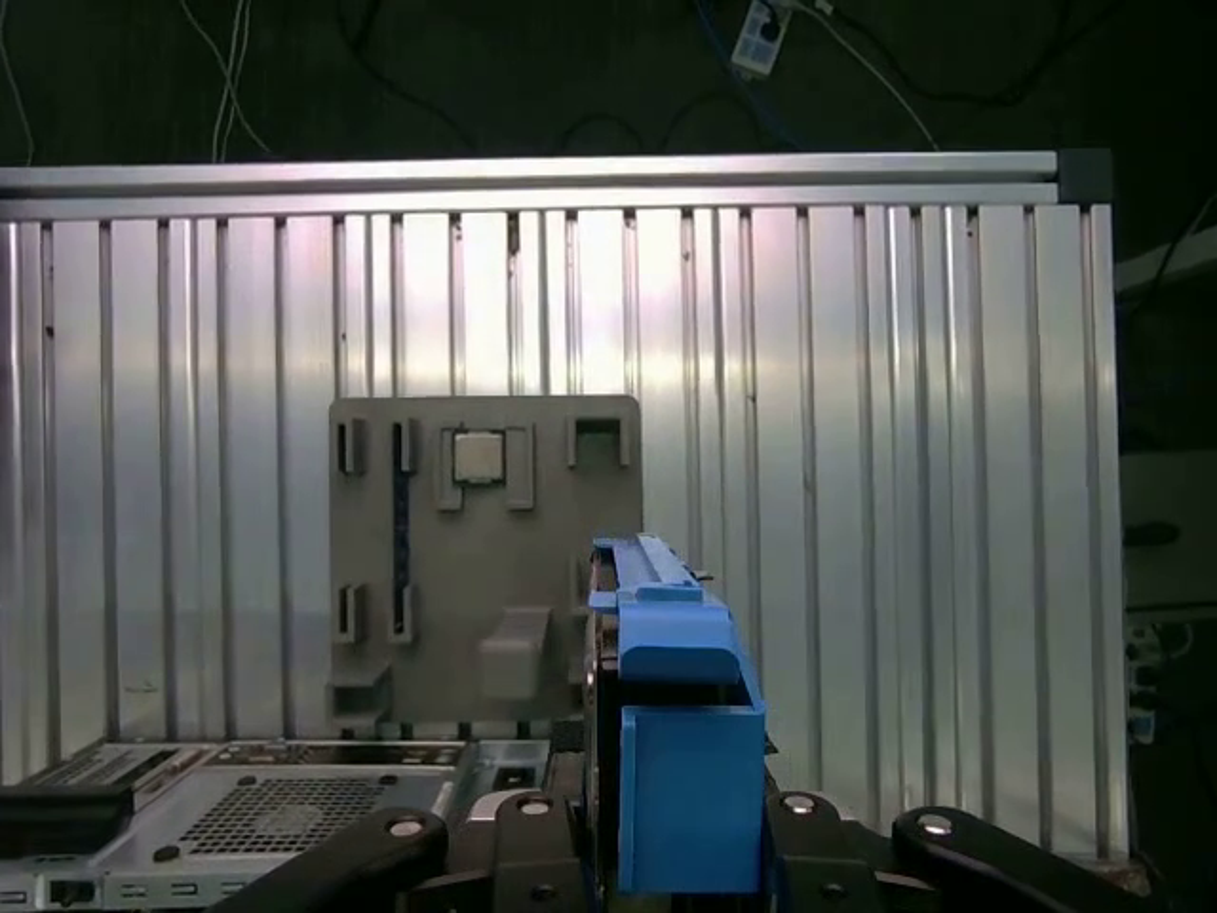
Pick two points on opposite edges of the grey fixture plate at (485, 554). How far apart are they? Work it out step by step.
Real size ~ 22.9 cm
Edges: (485, 396), (489, 736)
Size in pixels = sqrt((489 - 485)**2 + (736 - 396)**2) = 340 px
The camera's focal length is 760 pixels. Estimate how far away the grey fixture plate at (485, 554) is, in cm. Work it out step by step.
Distance from the camera = focal length * real size / size in pixels = 760 * 22.9 / 340 = 51.2 cm
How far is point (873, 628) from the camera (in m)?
0.516
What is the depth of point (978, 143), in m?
1.375
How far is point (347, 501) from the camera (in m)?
0.505
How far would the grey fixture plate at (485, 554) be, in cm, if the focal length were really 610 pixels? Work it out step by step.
Distance from the camera = focal length * real size / size in pixels = 610 * 22.9 / 340 = 41.1 cm
